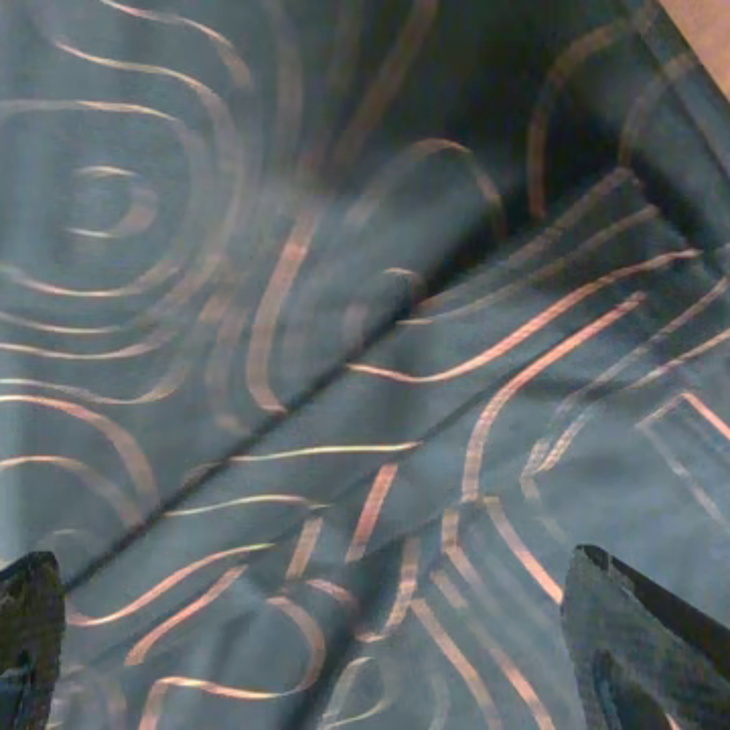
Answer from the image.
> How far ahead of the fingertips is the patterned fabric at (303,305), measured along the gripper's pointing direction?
4.0in ahead.
